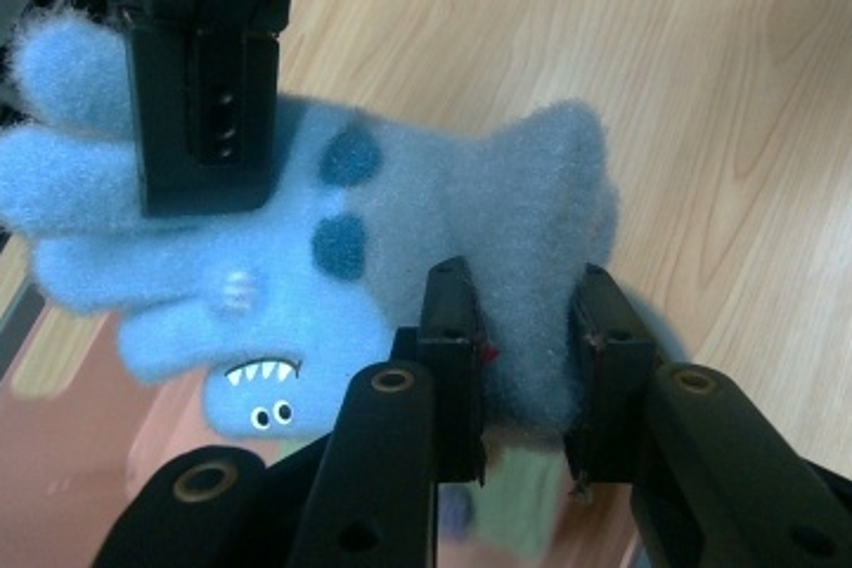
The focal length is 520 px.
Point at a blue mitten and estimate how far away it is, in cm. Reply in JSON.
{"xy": [268, 294], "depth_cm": 10.7}
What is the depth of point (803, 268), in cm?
20.1
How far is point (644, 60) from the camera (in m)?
0.252
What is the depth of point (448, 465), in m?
0.075
